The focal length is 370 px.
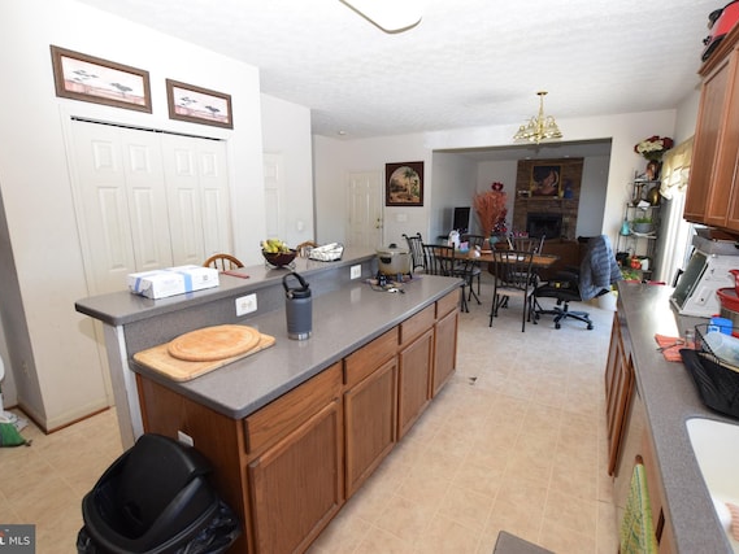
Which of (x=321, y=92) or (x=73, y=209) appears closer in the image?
(x=73, y=209)

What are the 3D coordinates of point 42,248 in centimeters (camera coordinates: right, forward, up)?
(-194, 215, 17)

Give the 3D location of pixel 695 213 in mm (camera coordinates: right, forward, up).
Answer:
(1651, 1920, 322)

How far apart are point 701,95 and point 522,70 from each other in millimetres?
1588

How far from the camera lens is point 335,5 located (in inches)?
87.3

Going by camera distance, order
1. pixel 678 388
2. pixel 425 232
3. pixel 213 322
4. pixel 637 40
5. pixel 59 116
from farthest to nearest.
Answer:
1. pixel 425 232
2. pixel 637 40
3. pixel 59 116
4. pixel 213 322
5. pixel 678 388

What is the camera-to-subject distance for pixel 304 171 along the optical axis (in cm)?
461

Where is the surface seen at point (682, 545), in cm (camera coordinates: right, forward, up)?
(60, 73, -52)

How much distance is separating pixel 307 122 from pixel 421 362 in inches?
139

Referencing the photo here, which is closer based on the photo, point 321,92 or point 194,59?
point 194,59

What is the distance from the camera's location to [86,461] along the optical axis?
207cm

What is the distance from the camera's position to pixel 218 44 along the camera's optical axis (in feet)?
9.18

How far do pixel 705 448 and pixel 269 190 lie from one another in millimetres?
4098

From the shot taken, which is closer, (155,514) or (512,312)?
(155,514)

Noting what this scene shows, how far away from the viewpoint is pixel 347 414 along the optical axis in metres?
1.59

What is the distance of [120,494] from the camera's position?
1.13 m

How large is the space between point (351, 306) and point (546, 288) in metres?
3.01

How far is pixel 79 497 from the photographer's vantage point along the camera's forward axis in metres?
1.82

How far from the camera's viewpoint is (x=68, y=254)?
2.26m

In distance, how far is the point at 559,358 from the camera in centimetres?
351

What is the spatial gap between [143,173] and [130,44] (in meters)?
0.83

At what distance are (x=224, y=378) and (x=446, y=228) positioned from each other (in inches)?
264

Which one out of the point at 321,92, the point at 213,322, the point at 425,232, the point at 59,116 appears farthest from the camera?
the point at 425,232
